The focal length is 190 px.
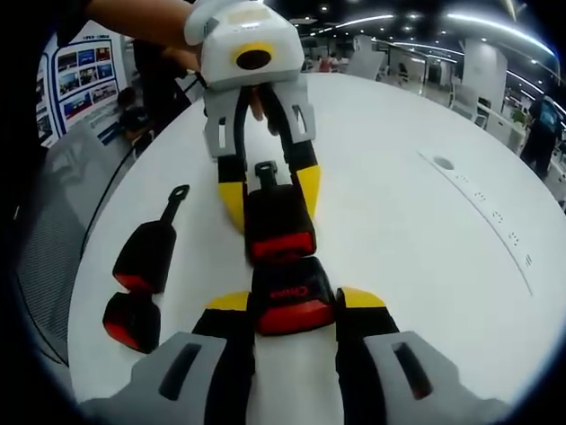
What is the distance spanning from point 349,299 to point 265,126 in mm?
376

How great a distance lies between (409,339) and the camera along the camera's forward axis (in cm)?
4.7

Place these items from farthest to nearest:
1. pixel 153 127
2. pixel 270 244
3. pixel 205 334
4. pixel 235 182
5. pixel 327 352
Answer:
1. pixel 153 127
2. pixel 235 182
3. pixel 270 244
4. pixel 327 352
5. pixel 205 334

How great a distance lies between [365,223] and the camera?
0.17 metres

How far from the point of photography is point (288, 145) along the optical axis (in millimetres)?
157

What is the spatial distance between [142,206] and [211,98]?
0.20m

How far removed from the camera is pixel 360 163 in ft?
0.78

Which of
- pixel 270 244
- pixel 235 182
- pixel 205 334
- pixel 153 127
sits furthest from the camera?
pixel 153 127

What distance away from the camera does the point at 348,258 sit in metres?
0.14

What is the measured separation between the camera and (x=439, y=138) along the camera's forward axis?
0.30 metres

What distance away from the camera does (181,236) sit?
18.0 cm

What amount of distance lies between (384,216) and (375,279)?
0.227 ft

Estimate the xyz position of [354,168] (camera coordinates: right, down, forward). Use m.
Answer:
(0.092, -0.057, 0.229)

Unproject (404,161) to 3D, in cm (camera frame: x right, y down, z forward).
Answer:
(18.1, -7.6, 23.3)

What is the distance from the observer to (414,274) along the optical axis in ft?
0.40

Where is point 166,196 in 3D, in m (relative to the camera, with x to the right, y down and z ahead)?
(-0.168, -0.022, 0.236)

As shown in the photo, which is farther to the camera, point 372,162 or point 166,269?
point 372,162

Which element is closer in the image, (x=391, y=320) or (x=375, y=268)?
(x=391, y=320)

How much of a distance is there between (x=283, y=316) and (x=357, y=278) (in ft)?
0.21

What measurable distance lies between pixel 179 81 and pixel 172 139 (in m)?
0.79

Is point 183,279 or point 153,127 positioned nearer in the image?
point 183,279

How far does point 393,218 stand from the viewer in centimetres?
16.4

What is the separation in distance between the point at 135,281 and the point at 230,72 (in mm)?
177
